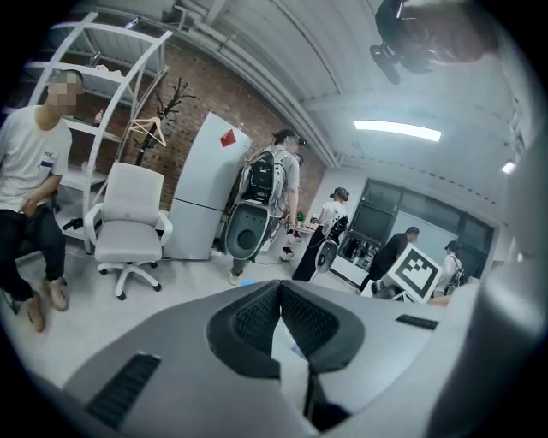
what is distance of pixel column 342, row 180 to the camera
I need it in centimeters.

304.8 centimeters.

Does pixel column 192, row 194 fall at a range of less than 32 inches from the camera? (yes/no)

No.

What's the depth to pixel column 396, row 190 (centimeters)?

239.5 centimeters.

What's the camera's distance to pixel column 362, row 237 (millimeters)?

2725 millimeters.

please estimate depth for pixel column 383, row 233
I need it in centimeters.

244.5 centimeters.

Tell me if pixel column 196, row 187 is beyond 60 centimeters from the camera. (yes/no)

Yes.

